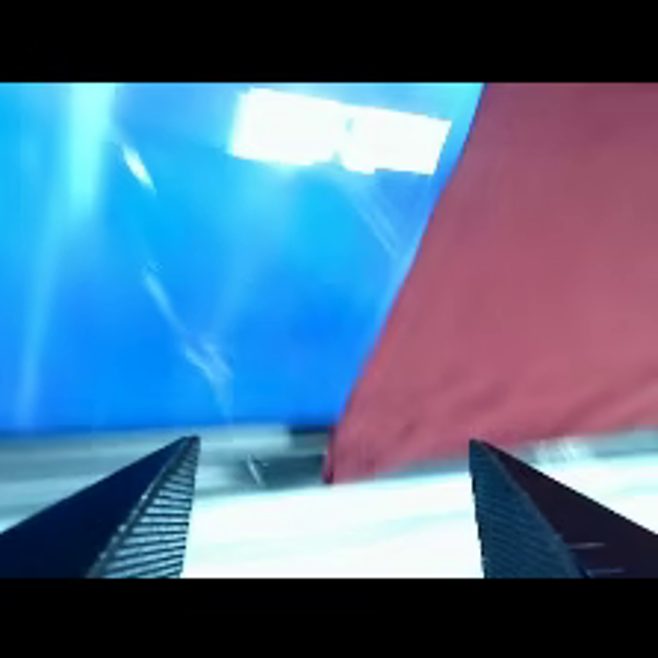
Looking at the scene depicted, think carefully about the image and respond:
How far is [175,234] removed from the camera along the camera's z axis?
22.4 centimetres

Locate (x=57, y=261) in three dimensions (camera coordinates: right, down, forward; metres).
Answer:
(-0.083, -0.021, 0.214)

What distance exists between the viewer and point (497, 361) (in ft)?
1.096

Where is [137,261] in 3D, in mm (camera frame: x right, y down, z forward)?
(-61, -22, 225)

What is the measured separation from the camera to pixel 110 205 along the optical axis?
210 millimetres

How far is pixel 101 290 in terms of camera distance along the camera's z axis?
22.6 cm

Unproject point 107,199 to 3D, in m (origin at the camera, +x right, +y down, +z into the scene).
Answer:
(-0.065, -0.039, 0.208)

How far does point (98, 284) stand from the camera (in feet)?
0.737

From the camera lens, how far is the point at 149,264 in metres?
0.227

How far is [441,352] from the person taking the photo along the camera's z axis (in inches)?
12.36

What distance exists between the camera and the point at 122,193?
20.9cm

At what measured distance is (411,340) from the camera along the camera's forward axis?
301 mm
